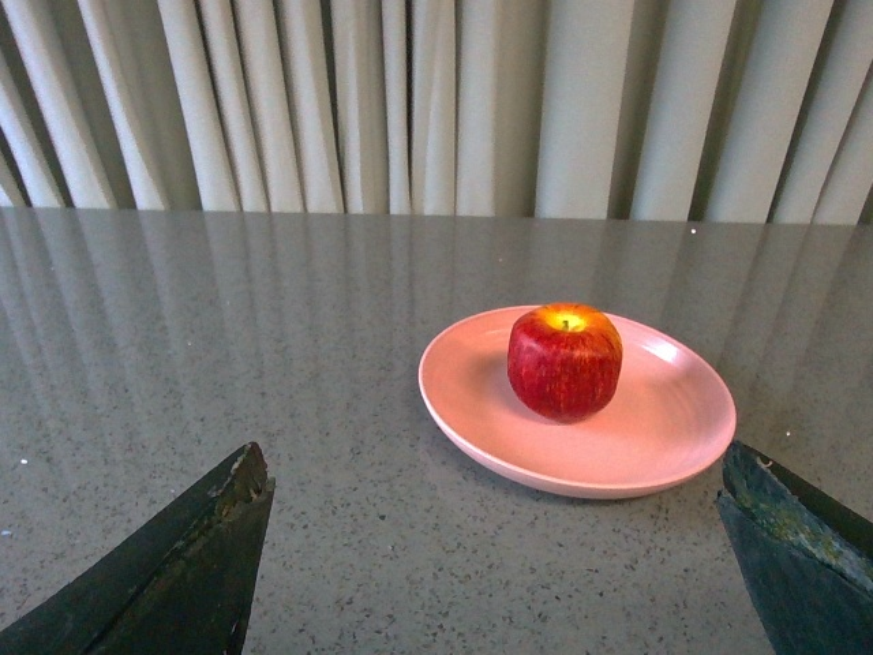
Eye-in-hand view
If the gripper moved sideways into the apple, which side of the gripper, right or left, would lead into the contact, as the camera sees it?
Right
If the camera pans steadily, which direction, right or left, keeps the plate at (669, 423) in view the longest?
Right
